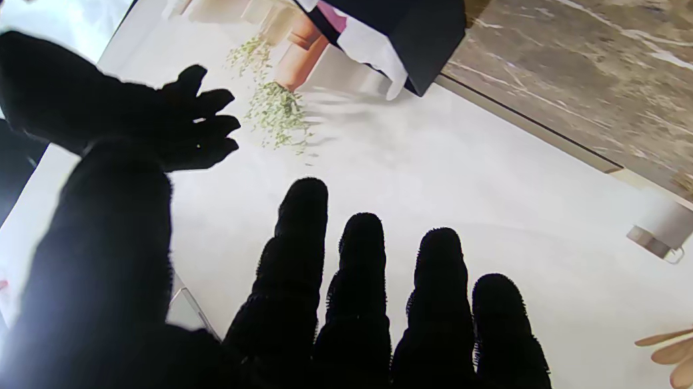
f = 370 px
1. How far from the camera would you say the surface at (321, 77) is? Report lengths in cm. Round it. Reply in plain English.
The estimated depth of the surface at (321, 77) from the camera is 71 centimeters.
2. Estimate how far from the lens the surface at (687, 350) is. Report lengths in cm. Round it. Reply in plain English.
The camera sees the surface at (687, 350) at a depth of 44 centimeters.
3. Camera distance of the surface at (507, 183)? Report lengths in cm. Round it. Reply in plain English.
The depth of the surface at (507, 183) is 56 centimeters.
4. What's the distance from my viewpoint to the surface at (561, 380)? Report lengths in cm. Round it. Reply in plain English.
The image puts the surface at (561, 380) at a depth of 49 centimeters.
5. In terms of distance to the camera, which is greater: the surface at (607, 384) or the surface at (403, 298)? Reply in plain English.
Of the two, the surface at (607, 384) and the surface at (403, 298), the farther is the surface at (403, 298).
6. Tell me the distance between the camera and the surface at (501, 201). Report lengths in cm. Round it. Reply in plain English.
The distance from the camera to the surface at (501, 201) comes out to 56 centimeters.
